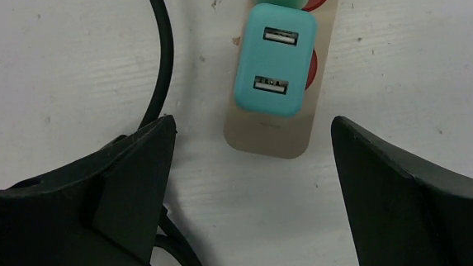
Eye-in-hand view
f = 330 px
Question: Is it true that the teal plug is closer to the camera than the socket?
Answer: Yes

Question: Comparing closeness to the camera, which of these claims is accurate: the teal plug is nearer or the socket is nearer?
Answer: The teal plug is nearer

